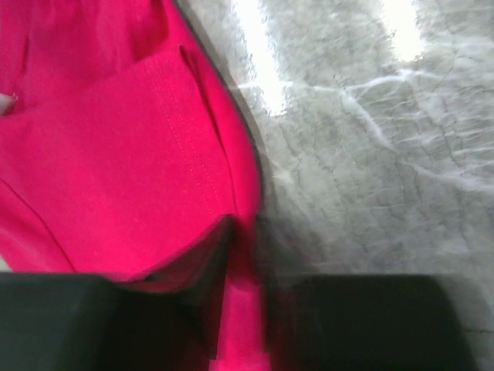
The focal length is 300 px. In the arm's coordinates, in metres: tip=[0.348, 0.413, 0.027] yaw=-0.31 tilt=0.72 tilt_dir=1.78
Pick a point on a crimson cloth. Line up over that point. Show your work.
Crimson cloth: at (127, 156)
Where the gripper would land: (242, 221)
Error right in the picture: about -0.071 m
Error up in the picture: about 0.028 m
Picture right, in the arm's axes = (cos(yaw), sin(yaw)) = (cos(-0.31), sin(-0.31)) = (0.952, -0.305)
Picture up, in the arm's axes = (-sin(yaw), cos(yaw)) = (0.305, 0.952)
Move = error right * picture right + error up * picture up = -0.071 * (0.952, -0.305) + 0.028 * (0.305, 0.952) = (-0.059, 0.048) m
New position = tip + move = (0.348, 0.413) + (-0.059, 0.048) = (0.289, 0.461) m
Length of the move = sqrt((-0.059)^2 + 0.048^2) = 0.076 m
Already lined up (within 0.02 m)? 0.076 >= 0.02, so no
